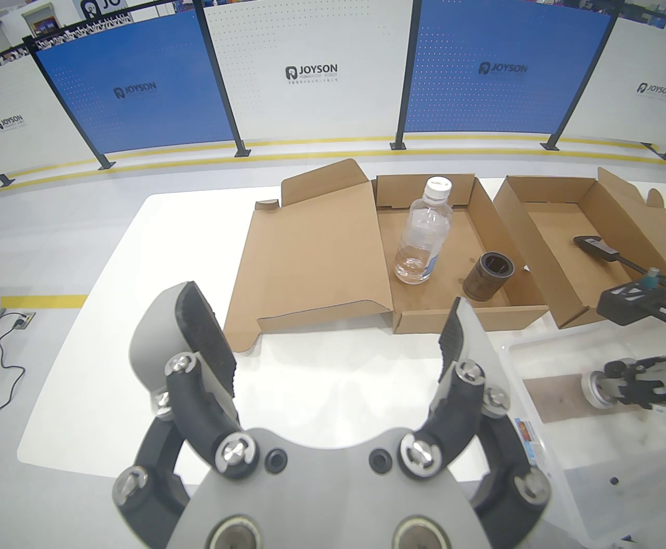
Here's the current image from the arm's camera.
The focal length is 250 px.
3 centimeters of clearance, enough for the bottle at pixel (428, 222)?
No
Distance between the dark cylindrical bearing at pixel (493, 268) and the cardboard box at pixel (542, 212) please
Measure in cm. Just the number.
28.7
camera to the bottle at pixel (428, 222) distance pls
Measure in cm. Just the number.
32.5
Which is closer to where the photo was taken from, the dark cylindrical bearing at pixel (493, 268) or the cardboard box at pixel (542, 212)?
dark cylindrical bearing
